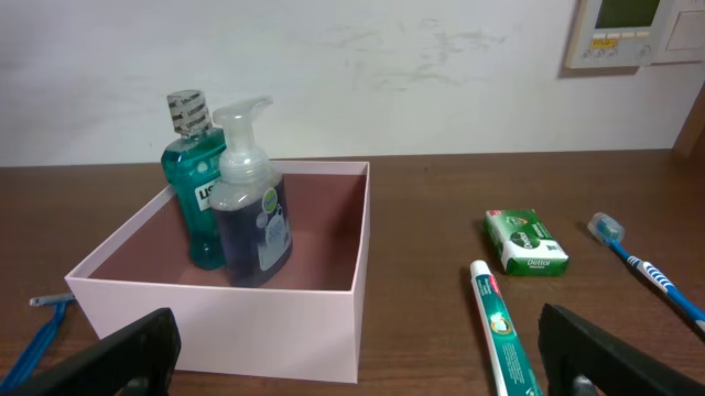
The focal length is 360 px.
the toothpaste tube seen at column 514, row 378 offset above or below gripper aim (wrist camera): 143 mm down
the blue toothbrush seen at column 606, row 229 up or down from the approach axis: Down
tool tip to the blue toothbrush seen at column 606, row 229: 409 mm
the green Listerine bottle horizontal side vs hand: Left
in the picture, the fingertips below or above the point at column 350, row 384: Above
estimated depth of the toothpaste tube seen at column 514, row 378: 242 mm
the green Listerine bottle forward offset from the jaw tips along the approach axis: 230 mm
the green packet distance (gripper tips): 304 mm
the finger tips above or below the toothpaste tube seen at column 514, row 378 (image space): Above
